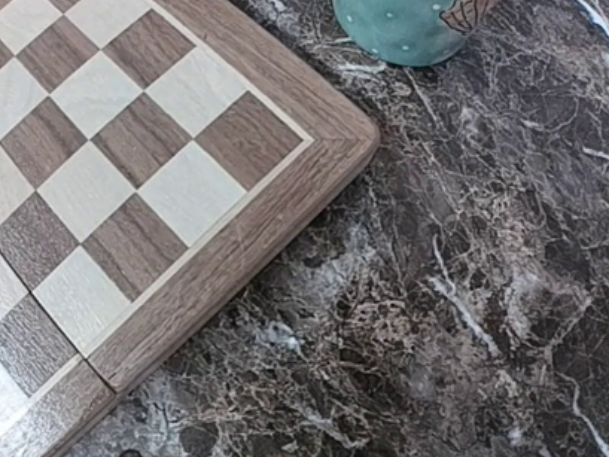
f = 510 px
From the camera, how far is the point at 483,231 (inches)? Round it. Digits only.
9
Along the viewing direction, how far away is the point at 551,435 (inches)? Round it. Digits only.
8
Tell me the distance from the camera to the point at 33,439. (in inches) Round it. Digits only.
6
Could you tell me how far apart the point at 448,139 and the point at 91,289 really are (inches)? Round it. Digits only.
7
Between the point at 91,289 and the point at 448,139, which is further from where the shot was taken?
point at 448,139
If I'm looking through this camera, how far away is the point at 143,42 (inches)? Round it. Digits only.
8
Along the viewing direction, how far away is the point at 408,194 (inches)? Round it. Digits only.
9
